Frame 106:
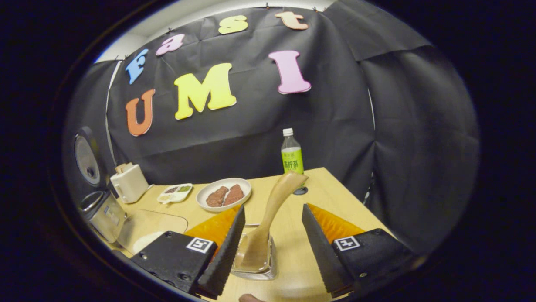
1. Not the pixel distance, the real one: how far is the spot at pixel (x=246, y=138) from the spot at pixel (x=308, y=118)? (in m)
0.320 meters.
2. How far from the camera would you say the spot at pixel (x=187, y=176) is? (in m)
0.686 meters.
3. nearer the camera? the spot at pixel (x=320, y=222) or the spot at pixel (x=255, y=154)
The spot at pixel (x=320, y=222).
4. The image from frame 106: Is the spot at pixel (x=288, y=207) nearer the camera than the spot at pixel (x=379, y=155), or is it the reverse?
The spot at pixel (x=288, y=207).
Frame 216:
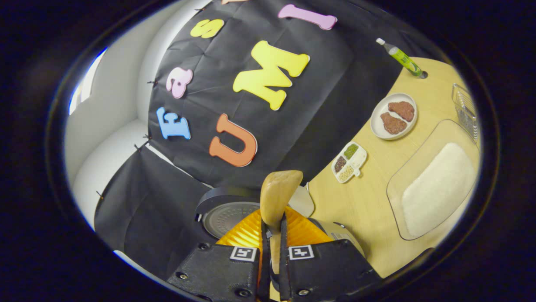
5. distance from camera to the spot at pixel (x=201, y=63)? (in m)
0.570 meters.
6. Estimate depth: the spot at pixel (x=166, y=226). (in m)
0.635 meters.
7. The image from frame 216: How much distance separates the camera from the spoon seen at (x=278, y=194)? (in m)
0.105 meters.
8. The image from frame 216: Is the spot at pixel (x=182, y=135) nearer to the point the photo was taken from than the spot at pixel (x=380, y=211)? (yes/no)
No.
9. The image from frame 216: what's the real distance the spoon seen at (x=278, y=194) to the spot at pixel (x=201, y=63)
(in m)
0.854 meters.
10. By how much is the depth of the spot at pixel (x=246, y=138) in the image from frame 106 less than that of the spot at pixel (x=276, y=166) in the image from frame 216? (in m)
0.124 meters.
